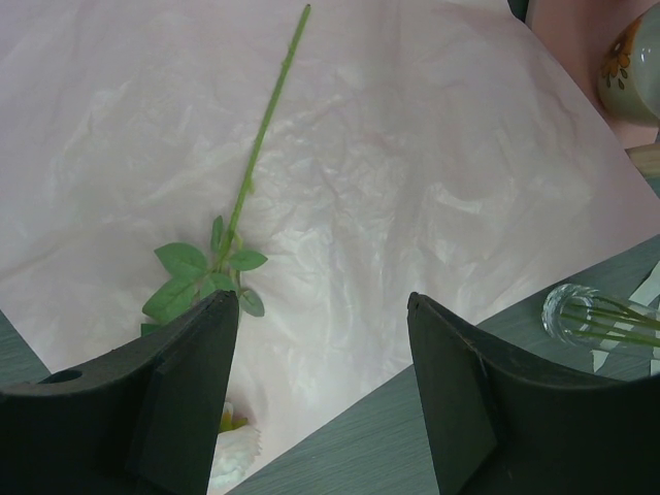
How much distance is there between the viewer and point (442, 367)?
0.348ft

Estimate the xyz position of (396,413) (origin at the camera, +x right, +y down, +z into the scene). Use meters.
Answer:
(0.068, 0.169, 0.417)

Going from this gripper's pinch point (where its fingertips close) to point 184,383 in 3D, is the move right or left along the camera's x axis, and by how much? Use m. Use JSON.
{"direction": "left", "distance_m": 0.031}

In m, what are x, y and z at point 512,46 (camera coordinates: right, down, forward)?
(0.179, -0.200, 0.396)

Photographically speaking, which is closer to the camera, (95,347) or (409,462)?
(95,347)

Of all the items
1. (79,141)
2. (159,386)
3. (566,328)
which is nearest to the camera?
(159,386)

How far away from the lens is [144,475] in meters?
0.075

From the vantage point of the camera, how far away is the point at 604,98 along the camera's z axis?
0.401 meters

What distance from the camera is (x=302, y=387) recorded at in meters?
0.392

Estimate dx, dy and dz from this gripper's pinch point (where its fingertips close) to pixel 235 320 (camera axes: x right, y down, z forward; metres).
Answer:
(-0.033, 0.009, 0.005)

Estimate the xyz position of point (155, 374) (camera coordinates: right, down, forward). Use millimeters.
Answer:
(-35, 25, 79)

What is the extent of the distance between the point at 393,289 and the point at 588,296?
9.10 inches

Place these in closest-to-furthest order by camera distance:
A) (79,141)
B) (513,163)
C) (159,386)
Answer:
(159,386) → (79,141) → (513,163)

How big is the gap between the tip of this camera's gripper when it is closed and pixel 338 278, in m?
0.246

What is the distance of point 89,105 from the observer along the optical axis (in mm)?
336

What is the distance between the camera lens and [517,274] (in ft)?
1.330

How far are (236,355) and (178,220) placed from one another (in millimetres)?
135

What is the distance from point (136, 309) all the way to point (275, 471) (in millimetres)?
205

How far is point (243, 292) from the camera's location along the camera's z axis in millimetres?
369

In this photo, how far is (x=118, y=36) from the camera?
0.337 meters

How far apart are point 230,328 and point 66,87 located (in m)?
0.310

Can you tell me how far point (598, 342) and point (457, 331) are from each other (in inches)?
18.39

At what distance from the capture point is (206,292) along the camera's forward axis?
1.118ft

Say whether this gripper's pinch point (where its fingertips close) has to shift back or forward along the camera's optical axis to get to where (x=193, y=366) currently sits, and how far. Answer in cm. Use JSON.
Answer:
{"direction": "back", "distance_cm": 4.8}

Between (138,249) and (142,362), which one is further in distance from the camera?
(138,249)

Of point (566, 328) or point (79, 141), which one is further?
point (566, 328)

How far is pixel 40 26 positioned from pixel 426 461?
537 millimetres
